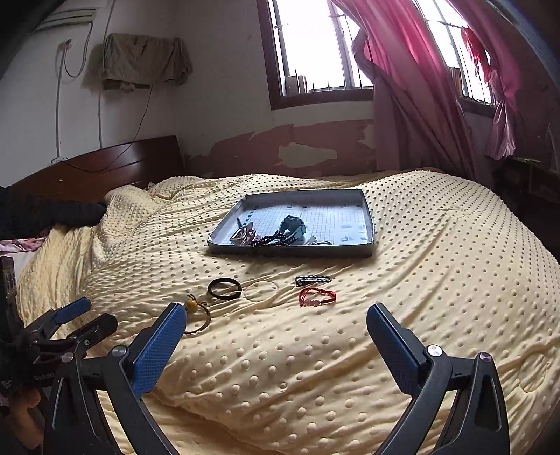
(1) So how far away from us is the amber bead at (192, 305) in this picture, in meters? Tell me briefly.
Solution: 0.300 metres, roughly.
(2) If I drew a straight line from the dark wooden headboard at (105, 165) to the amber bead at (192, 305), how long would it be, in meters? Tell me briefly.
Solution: About 1.318 metres apart.
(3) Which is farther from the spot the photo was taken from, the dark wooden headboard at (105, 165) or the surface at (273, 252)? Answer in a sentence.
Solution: I think the dark wooden headboard at (105, 165).
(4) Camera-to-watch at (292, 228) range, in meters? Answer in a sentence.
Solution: That's 0.461 metres.
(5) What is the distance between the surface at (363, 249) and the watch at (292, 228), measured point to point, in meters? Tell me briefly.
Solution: About 0.161 metres.
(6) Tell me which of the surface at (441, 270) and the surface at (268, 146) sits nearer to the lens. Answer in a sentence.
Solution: The surface at (441, 270) is in front.
